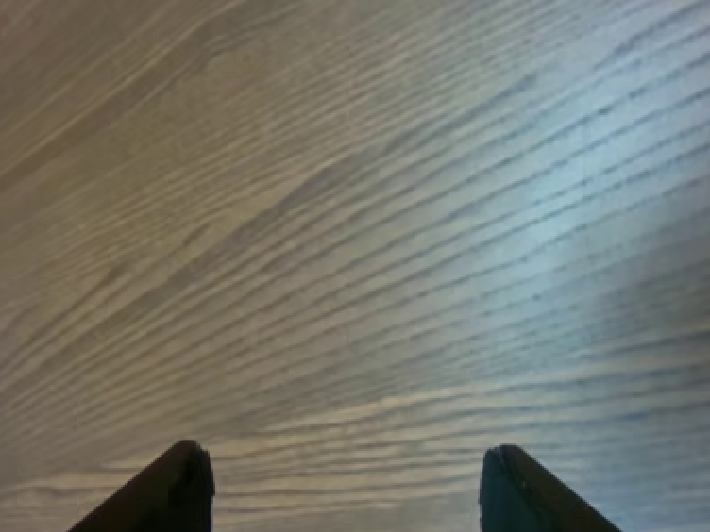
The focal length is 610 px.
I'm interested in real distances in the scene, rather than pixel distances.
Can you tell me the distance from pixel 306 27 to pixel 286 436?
219 millimetres

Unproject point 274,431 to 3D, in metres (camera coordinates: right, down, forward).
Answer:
(-0.045, 0.093, 0.345)

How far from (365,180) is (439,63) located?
65 mm

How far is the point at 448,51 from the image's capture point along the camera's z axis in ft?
0.906

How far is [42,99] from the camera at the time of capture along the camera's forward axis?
0.396 m

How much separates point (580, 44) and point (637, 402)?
0.498ft

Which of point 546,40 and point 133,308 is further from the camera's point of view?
point 133,308

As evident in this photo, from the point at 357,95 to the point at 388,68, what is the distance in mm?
20

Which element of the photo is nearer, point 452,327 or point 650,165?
point 650,165

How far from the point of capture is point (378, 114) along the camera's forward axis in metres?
0.295

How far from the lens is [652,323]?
25.4 centimetres

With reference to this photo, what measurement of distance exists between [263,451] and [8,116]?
0.943 feet

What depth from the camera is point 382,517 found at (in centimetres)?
32.2

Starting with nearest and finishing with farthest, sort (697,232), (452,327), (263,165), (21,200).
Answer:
(697,232) → (452,327) → (263,165) → (21,200)

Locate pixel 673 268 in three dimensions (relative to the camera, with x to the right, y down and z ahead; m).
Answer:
(0.128, 0.001, 0.248)

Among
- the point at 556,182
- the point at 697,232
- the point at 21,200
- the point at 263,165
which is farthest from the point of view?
the point at 21,200

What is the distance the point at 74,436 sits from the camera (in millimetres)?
422

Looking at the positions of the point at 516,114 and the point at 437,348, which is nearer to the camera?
the point at 516,114

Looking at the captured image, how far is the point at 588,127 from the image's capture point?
0.836 feet

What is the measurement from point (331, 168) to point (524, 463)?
9.45 inches

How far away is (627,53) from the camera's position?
0.803 ft

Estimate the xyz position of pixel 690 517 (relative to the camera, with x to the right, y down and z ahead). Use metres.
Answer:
(0.139, 0.104, 0.257)

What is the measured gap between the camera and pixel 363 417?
319 mm
